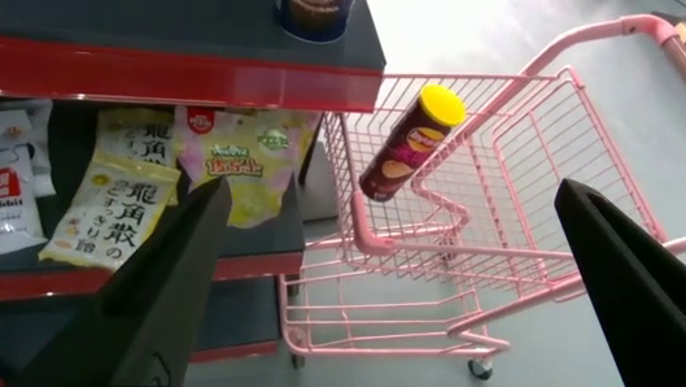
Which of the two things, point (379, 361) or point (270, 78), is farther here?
point (379, 361)

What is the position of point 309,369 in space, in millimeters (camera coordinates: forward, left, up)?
(1109, 84, -457)

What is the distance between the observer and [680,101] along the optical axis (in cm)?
230.1

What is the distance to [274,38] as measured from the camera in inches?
14.16

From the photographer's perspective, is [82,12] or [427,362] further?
[427,362]

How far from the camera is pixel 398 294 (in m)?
1.237

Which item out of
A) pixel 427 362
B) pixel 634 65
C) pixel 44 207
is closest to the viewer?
pixel 44 207

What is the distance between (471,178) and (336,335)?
788 mm

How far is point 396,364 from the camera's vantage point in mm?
1168

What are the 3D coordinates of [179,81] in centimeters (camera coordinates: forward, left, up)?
(34.0, 12.4, 8.6)

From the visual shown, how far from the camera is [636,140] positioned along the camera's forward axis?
2012 mm

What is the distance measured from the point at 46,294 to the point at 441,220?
1.037 m

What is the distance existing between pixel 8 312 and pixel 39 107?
487mm

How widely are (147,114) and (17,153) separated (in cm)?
19.0

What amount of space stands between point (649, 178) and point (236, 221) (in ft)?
6.443

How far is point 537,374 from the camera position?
1249 millimetres

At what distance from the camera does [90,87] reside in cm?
32.7

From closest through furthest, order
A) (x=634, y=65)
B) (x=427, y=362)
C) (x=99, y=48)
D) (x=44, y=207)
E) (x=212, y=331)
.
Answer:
1. (x=99, y=48)
2. (x=44, y=207)
3. (x=212, y=331)
4. (x=427, y=362)
5. (x=634, y=65)

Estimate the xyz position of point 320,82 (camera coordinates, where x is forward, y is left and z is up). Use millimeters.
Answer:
(370, 17, 93)

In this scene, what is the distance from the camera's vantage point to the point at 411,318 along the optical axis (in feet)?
3.963

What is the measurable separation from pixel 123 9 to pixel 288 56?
0.412 feet

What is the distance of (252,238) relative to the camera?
707mm
